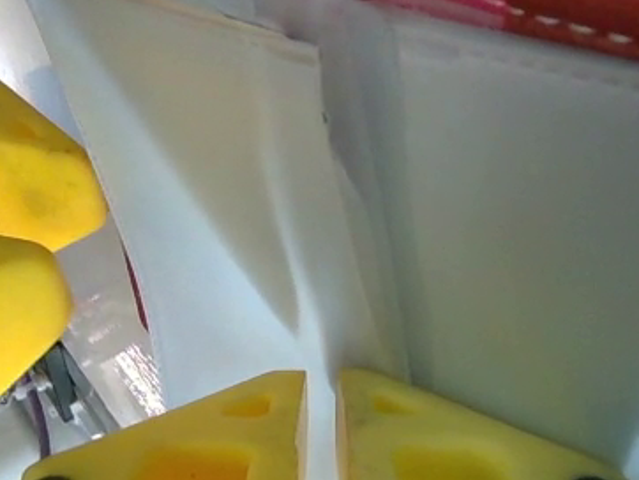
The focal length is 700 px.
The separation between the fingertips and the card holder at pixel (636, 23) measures 6 centimetres.
